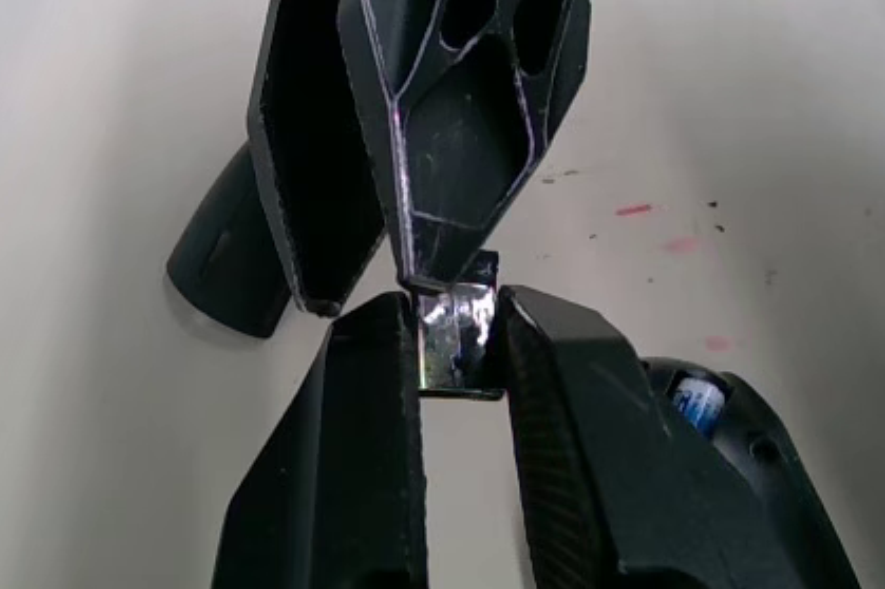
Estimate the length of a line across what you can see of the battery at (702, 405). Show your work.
Real size ≈ 1.2 cm
Endpoints: (674, 392), (719, 414)
Size in pixels = sqrt((719 - 674)^2 + (414 - 392)^2) = 50 px
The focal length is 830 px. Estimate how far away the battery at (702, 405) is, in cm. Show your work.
Distance = focal length * real size / size in pixels = 830 * 1.2 / 50 = 19.9 cm
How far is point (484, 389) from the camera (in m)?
0.095
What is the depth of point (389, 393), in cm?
7.6
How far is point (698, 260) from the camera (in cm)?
25.7
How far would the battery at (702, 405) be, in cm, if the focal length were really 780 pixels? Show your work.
Distance = focal length * real size / size in pixels = 780 * 1.2 / 50 = 18.7 cm
